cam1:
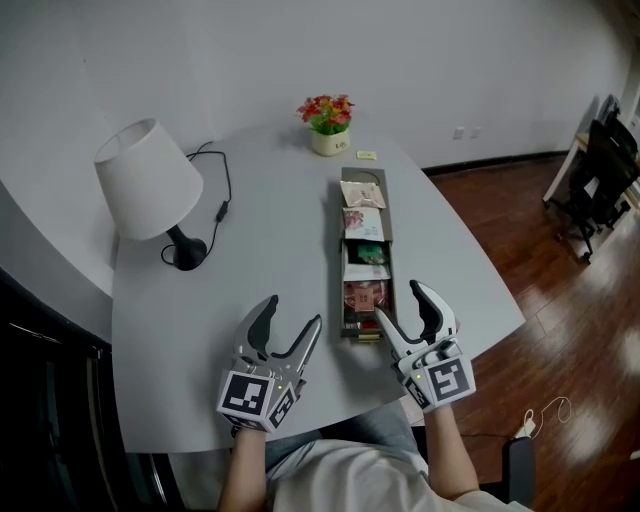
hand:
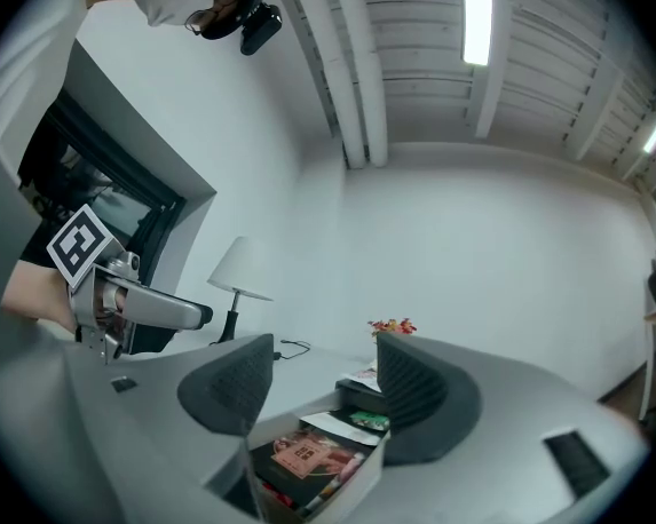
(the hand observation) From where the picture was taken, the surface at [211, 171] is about 24.6 in away.
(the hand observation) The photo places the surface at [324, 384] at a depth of 15.1 in.
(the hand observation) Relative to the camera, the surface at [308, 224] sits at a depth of 49.4 in.
